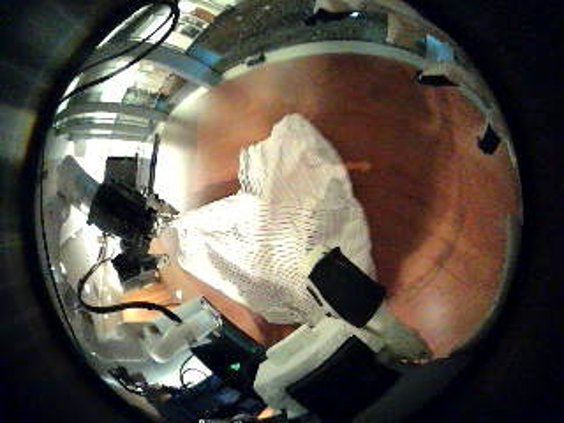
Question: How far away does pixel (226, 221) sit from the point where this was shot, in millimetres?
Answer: 202

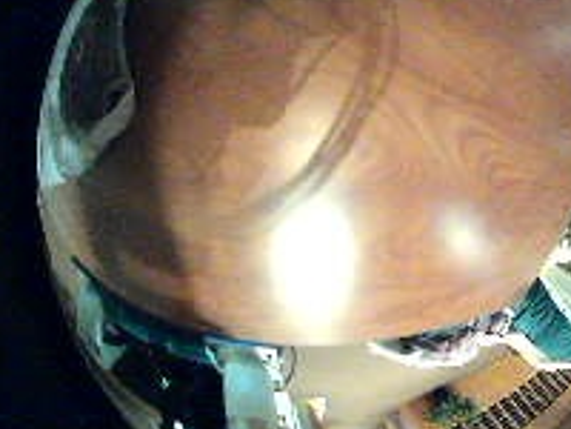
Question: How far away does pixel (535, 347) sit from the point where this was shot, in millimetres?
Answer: 398

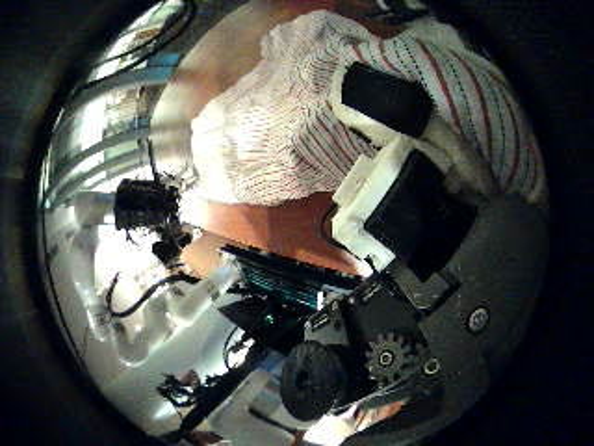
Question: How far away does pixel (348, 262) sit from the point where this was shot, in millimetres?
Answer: 216

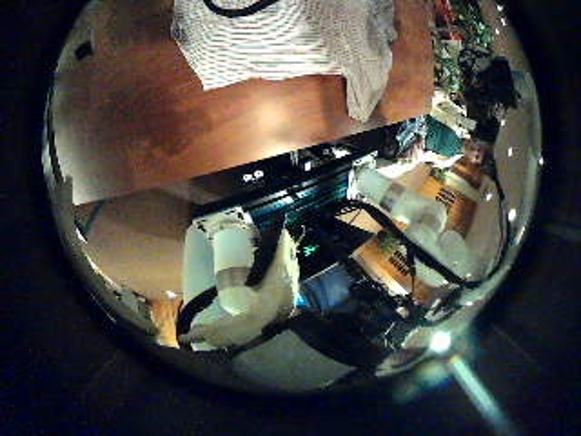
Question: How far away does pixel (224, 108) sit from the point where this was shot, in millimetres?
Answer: 175

